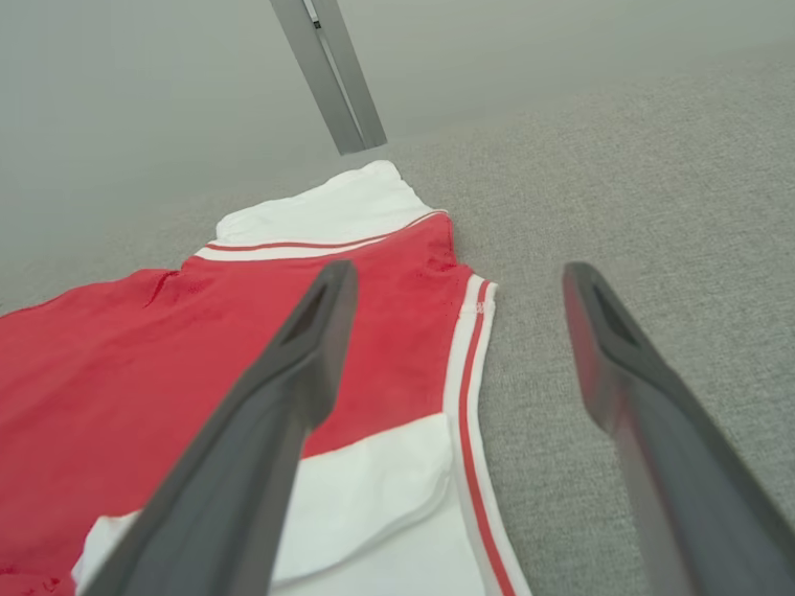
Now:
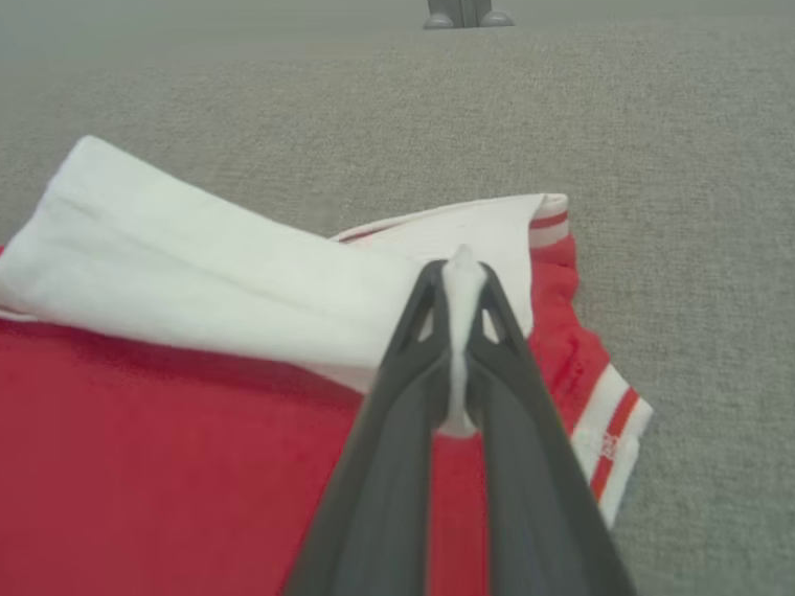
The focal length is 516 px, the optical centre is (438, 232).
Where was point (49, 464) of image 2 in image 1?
[153, 428]
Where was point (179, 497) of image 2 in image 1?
hidden
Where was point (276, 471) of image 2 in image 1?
hidden
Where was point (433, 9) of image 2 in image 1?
[341, 149]
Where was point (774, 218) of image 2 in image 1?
[555, 192]
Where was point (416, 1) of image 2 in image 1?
[325, 144]
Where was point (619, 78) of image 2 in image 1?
[466, 149]
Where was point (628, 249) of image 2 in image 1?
[479, 228]
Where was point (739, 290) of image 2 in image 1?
[539, 228]
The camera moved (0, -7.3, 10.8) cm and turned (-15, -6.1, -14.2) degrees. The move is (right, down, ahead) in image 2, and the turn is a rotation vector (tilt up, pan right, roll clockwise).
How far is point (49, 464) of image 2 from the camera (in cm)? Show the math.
In image 1: (153, 428)
Lens distortion: too large to triangulate
Estimated depth ≈ 14.6 cm
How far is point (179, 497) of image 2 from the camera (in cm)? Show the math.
In image 1: hidden, so can't triangulate
Estimated depth ≈ 13.5 cm
